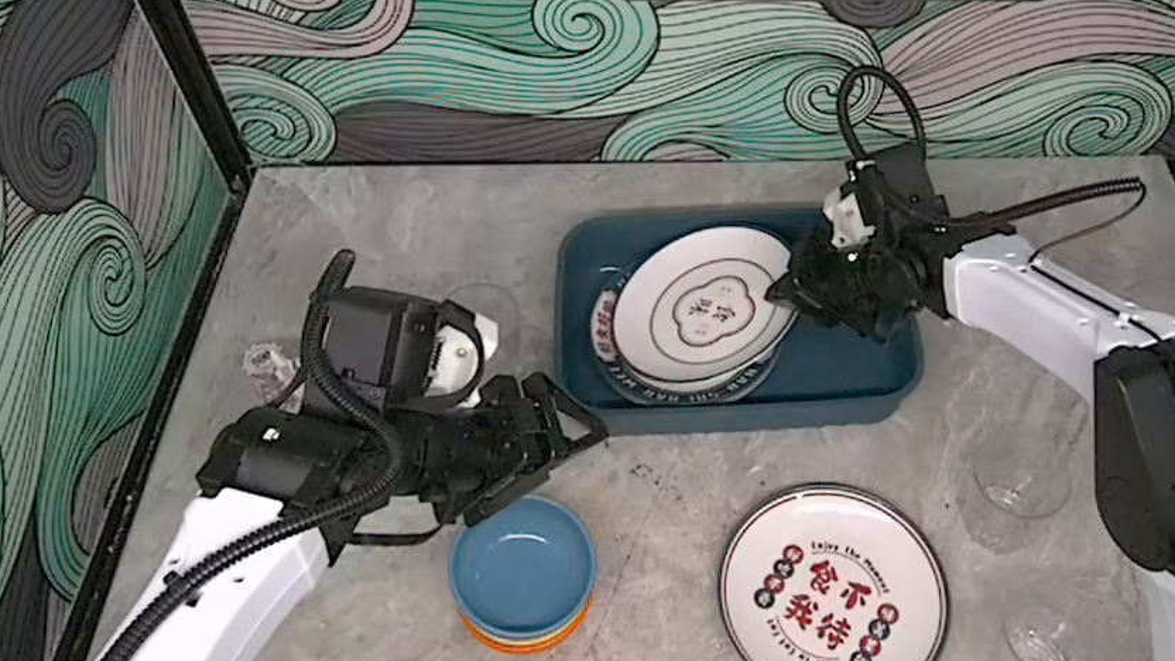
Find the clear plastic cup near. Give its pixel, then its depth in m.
(1048, 641), 0.873 m
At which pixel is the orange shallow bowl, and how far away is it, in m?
(519, 647), 0.826 m
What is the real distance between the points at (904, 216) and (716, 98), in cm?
47.1
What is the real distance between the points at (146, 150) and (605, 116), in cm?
50.0
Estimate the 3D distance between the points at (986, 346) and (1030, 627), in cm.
30.3
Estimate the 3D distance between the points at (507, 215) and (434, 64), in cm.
19.4
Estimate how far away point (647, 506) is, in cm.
95.5
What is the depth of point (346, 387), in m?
0.592
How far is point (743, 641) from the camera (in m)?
0.856
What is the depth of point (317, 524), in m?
0.518
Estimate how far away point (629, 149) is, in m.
1.275
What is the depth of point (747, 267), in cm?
105.3
